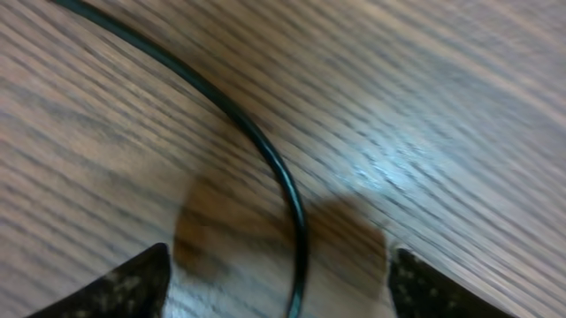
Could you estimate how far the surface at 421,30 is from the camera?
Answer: 9.7 cm.
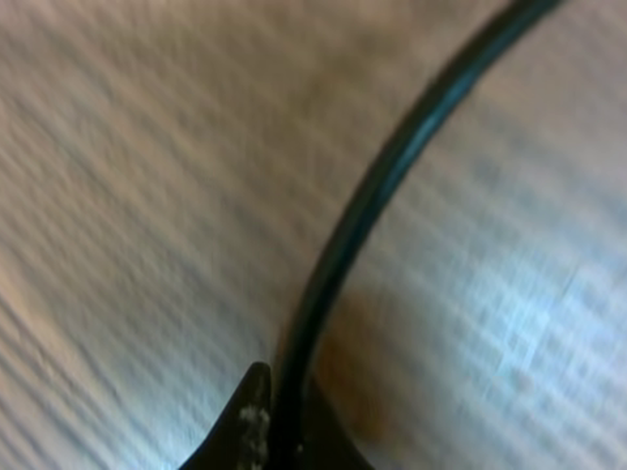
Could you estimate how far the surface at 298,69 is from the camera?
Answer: 10.1 cm.
